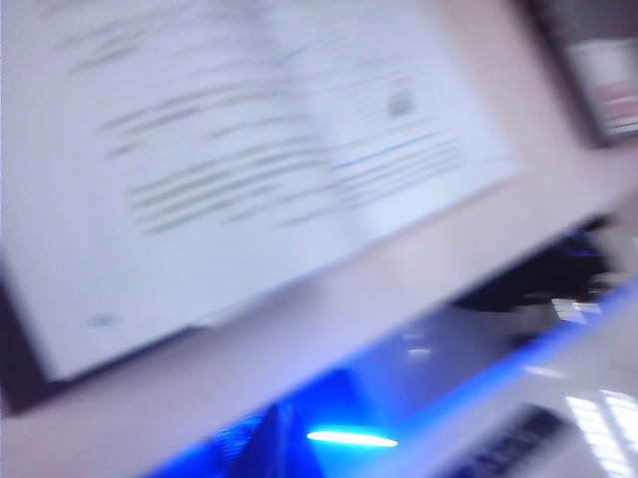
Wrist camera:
I'm trying to figure out if point <288, 270> or point <370, 318> is closer to the camera. Which?
Point <288, 270>.

Need depth of point <95, 426> from the camera. (Unit: cm)
19.1 cm.

Guess how far point <348, 62> is from the lens. (Unit: cm)
28.8 cm.

Depth of point <572, 135> minus depth of point <2, 345> in cm?
20.4 cm.

Checking: how far is point <95, 426> from point <572, 135> in cm?
39.8 cm.

